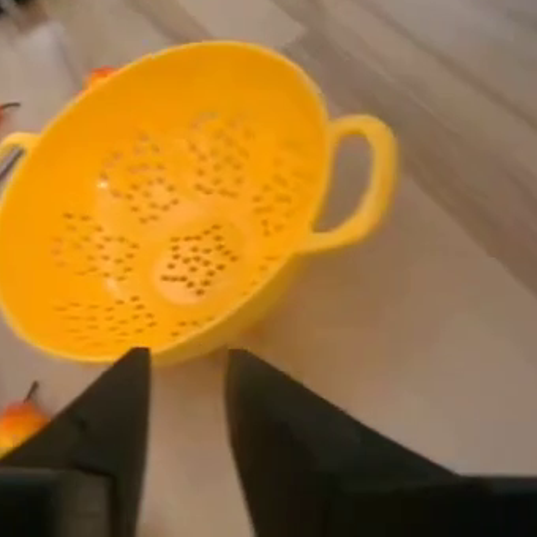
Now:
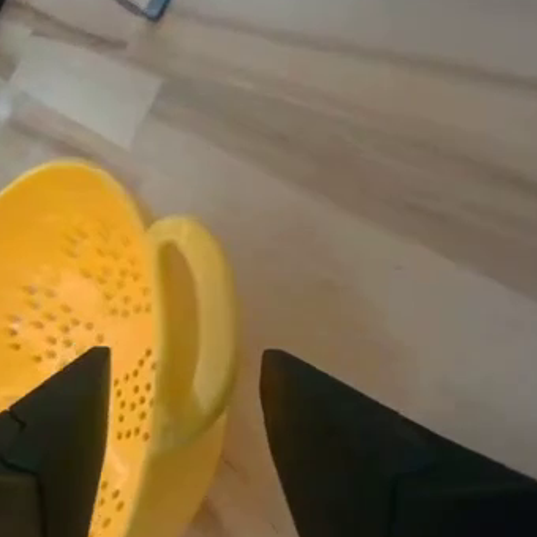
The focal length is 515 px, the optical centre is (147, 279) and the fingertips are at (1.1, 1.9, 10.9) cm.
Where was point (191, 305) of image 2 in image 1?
[355, 173]
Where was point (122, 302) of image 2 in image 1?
[211, 182]
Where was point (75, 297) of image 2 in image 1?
[174, 160]
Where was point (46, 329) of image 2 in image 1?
[134, 175]
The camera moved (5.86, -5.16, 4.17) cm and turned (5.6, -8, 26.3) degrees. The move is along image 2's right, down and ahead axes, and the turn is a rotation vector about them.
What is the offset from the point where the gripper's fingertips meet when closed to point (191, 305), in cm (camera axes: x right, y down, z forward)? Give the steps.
In image 1: (355, 173)
Lens distortion: small
Corrected for the turn = (355, 173) rotated by (-5.6, 8, -26.3) degrees = (374, 118)
Shift in y = 118 - 305 = -187 px
Pixels from centre = 118 - 279 = -161 px
Depth = (focal length * move down - pixels from centre * move ahead) / shift = (515 * (-5.16) - (-161) * 4.17) / (-187) = (-2657.4 - (-671.37)) / (-187) = -1986.03 / (-187) = 10.6 cm
Right of the camera = (x - centre x) * depth / focal length = (191 - 147) * 10.6 / 515 = 0.9 cm
Down from the camera = (y - centre y) * depth / focal length = (305 - 279) * 10.6 / 515 = 0.5 cm
From the fingertips = (right, down, depth) - fingertips = (0.9, 0.5, 10.6) - (1.1, 1.9, 10.9) = (-0.2, -1.4, -0.3) cm
Between the fingers? maybe
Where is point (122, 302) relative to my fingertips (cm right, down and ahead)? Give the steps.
In image 1: (211, 182)
Lens distortion: small
Corrected for the turn = (211, 182) rotated by (-5.6, 8, -26.3) degrees = (242, 196)
Shift in x = 242 - 122 = 120 px
Pixels from centre = 242 - 147 = 95 px
Depth = (focal length * move right - pixels from centre * move ahead) / shift = (515 * 5.86 - 95 * 4.17) / 120 = (3017.9 - 396.15) / 120 = 2621.75 / 120 = 21.8 cm
Right of the camera = (x - centre x) * depth / focal length = (122 - 147) * 21.8 / 515 = -1.1 cm
Down from the camera = (y - centre y) * depth / focal length = (302 - 279) * 21.8 / 515 = 1.0 cm
From the fingertips = (right, down, depth) - fingertips = (-1.1, 1.0, 21.8) - (1.1, 1.9, 10.9) = (-2.2, -0.9, 10.9) cm
Between the fingers? no
